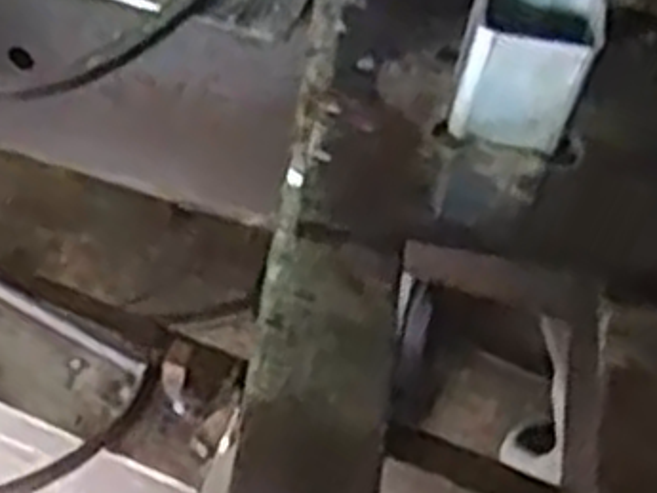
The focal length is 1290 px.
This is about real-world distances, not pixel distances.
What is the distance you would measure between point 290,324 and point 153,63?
0.283 meters

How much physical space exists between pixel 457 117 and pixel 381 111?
3.2 centimetres

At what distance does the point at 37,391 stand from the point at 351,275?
0.129 metres

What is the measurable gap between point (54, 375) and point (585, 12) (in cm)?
24.4

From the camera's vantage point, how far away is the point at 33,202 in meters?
1.650

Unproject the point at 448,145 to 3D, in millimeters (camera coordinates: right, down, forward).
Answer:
(45, -40, 524)

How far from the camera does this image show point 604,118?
0.558 m

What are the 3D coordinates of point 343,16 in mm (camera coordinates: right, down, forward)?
(5, -97, 555)

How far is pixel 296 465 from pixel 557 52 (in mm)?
176

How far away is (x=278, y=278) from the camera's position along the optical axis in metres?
0.484

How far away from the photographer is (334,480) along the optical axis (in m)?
0.433

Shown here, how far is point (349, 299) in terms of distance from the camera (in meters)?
0.477

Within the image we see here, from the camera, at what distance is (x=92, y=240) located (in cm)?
166.4

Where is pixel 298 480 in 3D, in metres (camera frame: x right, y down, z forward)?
(-0.011, 0.077, 0.430)

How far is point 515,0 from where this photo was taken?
0.512 m

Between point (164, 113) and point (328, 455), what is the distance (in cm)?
34.7

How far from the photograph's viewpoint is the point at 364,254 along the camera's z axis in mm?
482

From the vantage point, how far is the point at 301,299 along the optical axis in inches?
18.82
